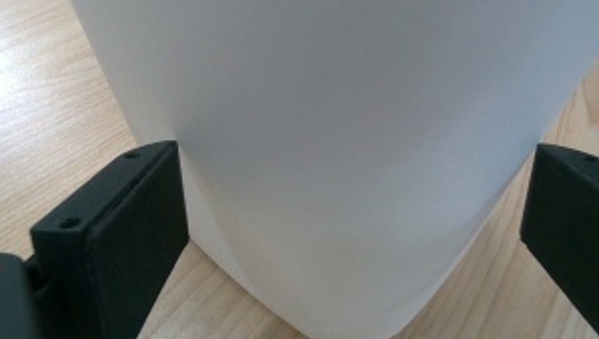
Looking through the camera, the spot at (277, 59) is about 6.6cm away.
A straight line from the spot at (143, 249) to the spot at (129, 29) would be 4.3cm long.
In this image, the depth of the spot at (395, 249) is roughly 8.9cm.
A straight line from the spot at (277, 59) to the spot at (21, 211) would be 15.0cm long.
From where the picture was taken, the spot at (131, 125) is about 13.1cm away.
